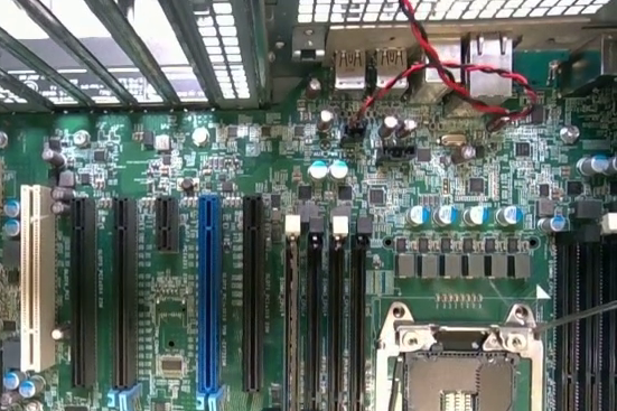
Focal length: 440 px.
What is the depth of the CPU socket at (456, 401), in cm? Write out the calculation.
Physical size ≈ 7.8 cm
Endpoints: (374, 400), (542, 403)
Size in the image = sqrt((542 - 374)^2 + (403 - 400)^2) = 168 px
Distance from the camera = focal length * physical size / size in the image = 440 * 7.8 / 168 = 20.4 cm
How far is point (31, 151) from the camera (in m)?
0.216
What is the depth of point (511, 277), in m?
0.200
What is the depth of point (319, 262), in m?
0.207
